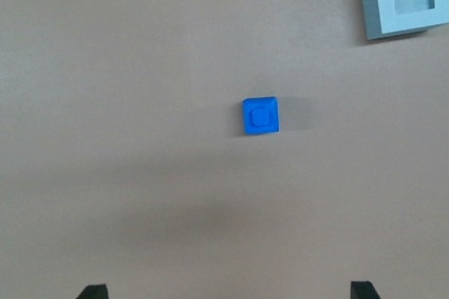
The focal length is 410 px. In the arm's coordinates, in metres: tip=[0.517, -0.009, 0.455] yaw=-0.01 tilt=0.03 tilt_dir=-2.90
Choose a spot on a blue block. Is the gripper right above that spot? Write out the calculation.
Blue block: at (261, 114)
Where the gripper would land: (264, 133)
Error right in the picture: about -0.001 m
Error up in the picture: about 0.035 m
Picture right, in the arm's axes = (cos(yaw), sin(yaw)) = (cos(-0.01), sin(-0.01)) = (1.000, -0.010)
Picture up, in the arm's axes = (-sin(yaw), cos(yaw)) = (0.010, 1.000)
Move = error right * picture right + error up * picture up = -0.001 * (1.000, -0.010) + 0.035 * (0.010, 1.000) = (-0.001, 0.035) m
New position = tip + move = (0.517, -0.009) + (-0.001, 0.035) = (0.516, 0.026) m
Distance to move = sqrt((-0.001)^2 + 0.035^2) = 0.035 m
Lined up (within 0.02 m)? 0.035 >= 0.02, so no
